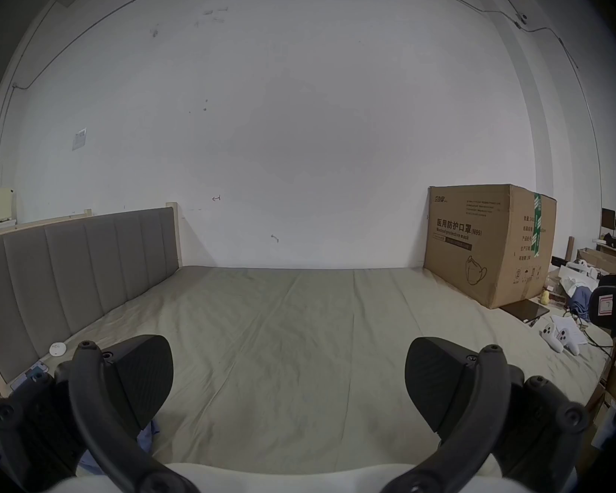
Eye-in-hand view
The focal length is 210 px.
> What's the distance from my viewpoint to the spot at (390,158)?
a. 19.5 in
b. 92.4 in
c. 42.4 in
c
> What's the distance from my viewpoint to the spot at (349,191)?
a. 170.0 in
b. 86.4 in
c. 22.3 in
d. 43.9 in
d
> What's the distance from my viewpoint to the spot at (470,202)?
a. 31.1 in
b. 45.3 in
a
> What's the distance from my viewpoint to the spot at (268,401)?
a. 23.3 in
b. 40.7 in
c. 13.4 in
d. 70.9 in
c
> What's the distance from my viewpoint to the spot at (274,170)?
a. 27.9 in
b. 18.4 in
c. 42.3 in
c
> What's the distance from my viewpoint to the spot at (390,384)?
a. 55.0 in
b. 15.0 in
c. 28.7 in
b
